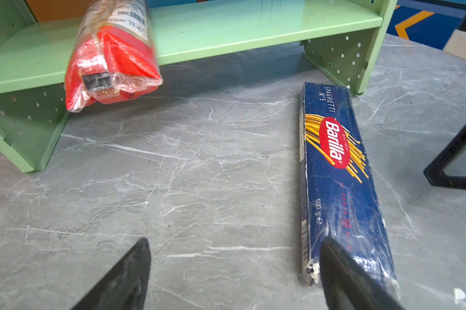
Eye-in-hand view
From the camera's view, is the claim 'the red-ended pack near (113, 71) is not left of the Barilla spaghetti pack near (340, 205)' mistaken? Yes.
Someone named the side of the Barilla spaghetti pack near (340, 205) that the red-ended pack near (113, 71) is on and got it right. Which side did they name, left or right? Left.
